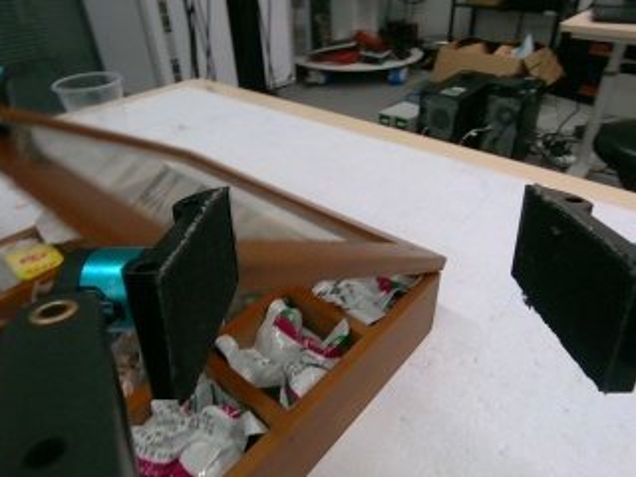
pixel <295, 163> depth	51.0 cm.
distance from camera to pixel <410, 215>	40.8 cm.
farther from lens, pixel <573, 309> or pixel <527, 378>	Pixel <527, 378>.
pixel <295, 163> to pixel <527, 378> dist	34.4 cm.
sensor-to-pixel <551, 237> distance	9.5 cm.
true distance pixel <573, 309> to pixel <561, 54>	294.7 cm.
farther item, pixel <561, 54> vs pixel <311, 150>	Pixel <561, 54>.
